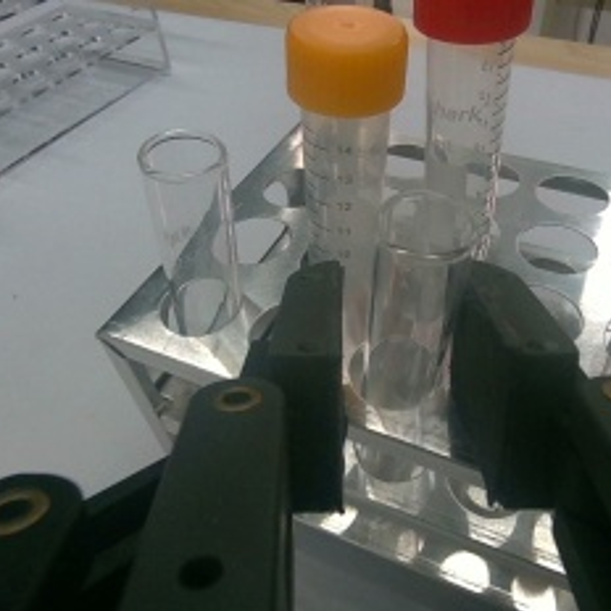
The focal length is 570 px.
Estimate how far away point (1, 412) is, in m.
0.20
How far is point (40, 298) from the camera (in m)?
0.24
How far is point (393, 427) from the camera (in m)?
0.09
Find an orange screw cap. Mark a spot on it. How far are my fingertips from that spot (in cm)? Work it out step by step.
Where the fingertips would meet: at (402, 349), depth ≈ 11.2 cm
Orange screw cap: at (343, 40), depth ≈ 9.1 cm
Forward = object depth - fingertip depth = 9.1 - 11.2 = -2.1 cm
Right of the fingertips ≈ -1.1 cm
Down from the fingertips ≈ -5.0 cm
Distance = √(forward² + right² + down²) = √((-2.1)² + (-1.1)² + (-5.0)²) = 5.5 cm
